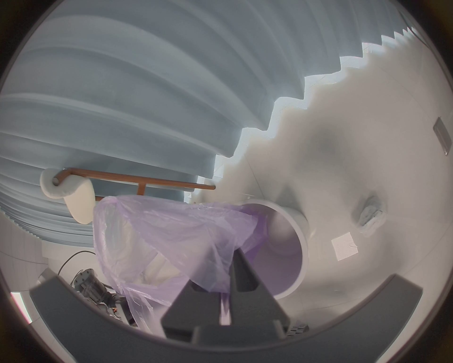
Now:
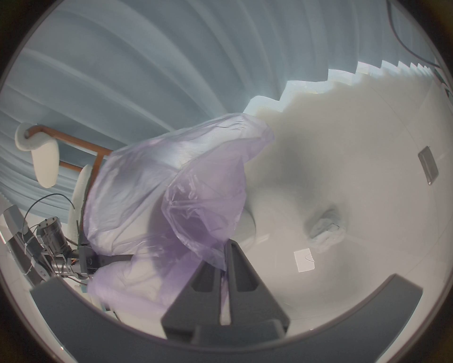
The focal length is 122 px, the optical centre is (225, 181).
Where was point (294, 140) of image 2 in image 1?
[328, 137]
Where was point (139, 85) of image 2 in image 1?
[169, 111]
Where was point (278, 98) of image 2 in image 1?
[302, 97]
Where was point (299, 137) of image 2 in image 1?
[332, 133]
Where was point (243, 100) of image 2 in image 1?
[269, 105]
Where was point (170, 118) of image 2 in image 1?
[204, 137]
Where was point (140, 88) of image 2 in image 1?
[171, 114]
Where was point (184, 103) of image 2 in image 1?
[214, 119]
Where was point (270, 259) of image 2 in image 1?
[325, 251]
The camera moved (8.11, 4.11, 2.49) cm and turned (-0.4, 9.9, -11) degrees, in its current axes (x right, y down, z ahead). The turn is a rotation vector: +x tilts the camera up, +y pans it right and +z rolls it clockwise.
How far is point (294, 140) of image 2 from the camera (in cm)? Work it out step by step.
Match in image 1: (328, 137)
Lens distortion: too large to triangulate
Estimated depth ≈ 34.0 cm
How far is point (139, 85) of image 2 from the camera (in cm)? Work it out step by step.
Match in image 1: (169, 111)
Lens distortion: too large to triangulate
Estimated depth ≈ 25.5 cm
